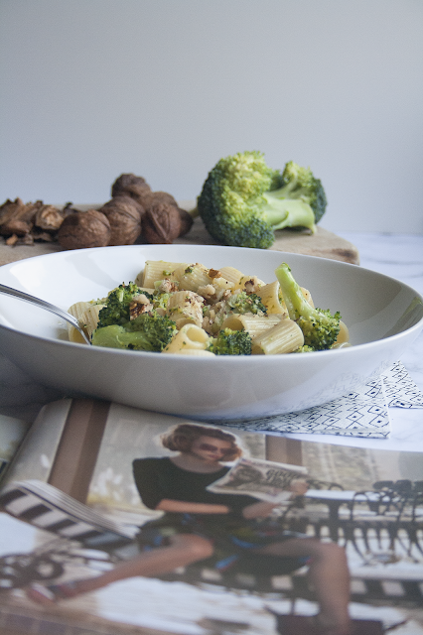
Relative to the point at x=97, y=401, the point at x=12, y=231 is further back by 27.9 cm.
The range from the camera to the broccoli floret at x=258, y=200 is 68.6 cm.
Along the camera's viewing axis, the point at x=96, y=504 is 31.1 cm out.
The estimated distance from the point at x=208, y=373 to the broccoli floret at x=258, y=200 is 36.6 cm.
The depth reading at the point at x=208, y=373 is 34.0 cm.
